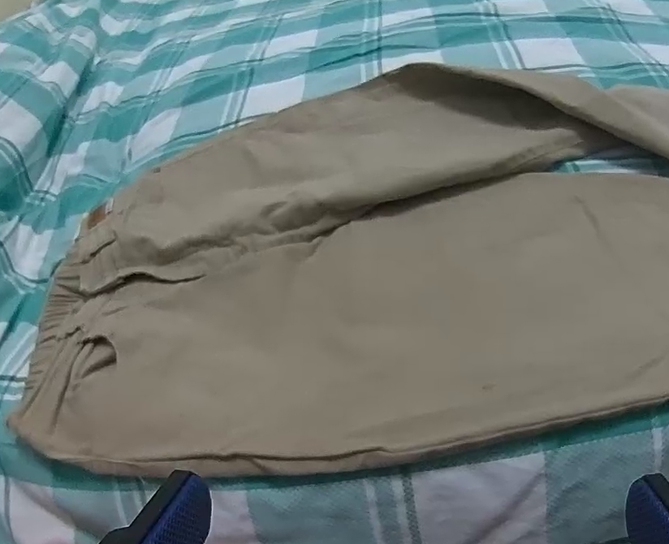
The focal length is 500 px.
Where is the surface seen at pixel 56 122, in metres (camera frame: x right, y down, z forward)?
(-0.457, -0.251, 0.701)

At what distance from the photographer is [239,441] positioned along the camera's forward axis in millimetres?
283

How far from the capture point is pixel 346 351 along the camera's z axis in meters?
0.32

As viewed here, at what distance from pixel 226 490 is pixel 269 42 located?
0.66m

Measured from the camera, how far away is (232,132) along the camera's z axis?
0.56 m

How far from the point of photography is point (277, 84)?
2.023 ft

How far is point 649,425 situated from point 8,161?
0.76 m

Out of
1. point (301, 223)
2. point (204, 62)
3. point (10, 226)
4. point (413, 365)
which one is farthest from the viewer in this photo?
point (204, 62)

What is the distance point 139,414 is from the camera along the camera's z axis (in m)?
0.31

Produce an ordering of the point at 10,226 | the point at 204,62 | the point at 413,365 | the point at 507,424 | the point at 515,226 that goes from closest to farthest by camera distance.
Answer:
the point at 507,424 → the point at 413,365 → the point at 515,226 → the point at 10,226 → the point at 204,62

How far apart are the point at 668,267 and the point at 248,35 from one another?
28.61 inches

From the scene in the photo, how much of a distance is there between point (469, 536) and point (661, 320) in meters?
0.18

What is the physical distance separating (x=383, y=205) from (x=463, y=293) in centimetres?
12.3

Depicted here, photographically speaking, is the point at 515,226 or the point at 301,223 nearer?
the point at 515,226

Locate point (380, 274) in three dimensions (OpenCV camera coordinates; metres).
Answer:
(0.034, 0.002, 0.368)

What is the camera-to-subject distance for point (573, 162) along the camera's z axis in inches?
15.85

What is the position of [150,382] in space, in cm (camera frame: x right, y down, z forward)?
(-13.1, 7.3, 32.9)

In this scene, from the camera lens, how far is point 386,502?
10.08 inches

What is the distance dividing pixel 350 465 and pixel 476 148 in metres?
0.29

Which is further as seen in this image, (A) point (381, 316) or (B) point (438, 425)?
(A) point (381, 316)

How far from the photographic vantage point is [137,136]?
64.5 centimetres

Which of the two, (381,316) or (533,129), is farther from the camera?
(533,129)

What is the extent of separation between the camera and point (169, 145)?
1.953 feet
